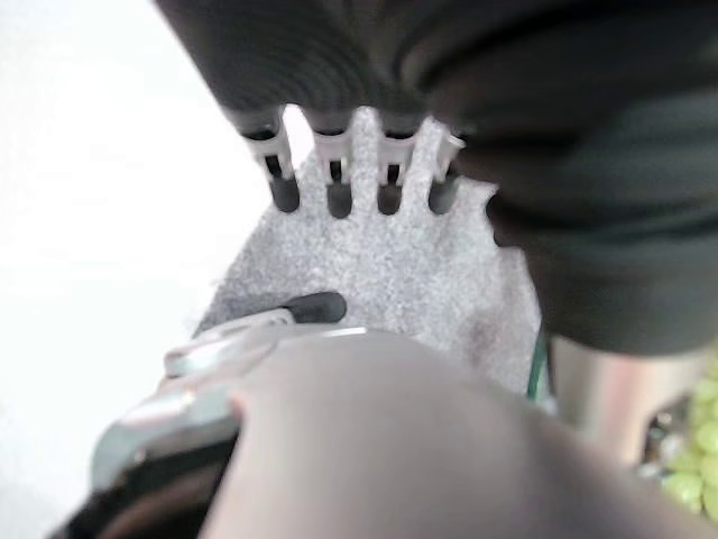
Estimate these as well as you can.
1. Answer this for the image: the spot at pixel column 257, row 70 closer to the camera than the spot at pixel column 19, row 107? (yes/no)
yes
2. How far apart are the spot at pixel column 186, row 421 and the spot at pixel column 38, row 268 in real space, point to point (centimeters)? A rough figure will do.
69
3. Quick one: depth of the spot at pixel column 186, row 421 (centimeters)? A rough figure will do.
10
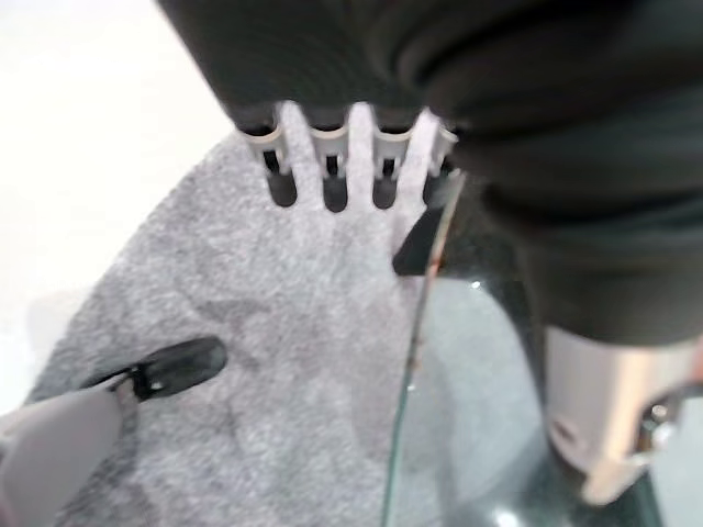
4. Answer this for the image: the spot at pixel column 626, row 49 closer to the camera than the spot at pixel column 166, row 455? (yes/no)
yes
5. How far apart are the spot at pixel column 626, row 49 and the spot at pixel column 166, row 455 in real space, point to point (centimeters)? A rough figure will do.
62
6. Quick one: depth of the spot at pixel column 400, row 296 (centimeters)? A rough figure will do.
68
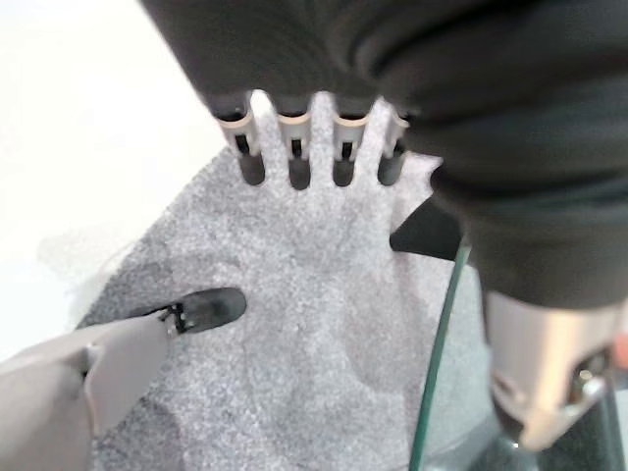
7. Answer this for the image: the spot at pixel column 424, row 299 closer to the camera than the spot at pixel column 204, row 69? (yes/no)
no
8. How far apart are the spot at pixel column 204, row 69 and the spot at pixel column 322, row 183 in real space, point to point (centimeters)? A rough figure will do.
60
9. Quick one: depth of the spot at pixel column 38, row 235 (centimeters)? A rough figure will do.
49
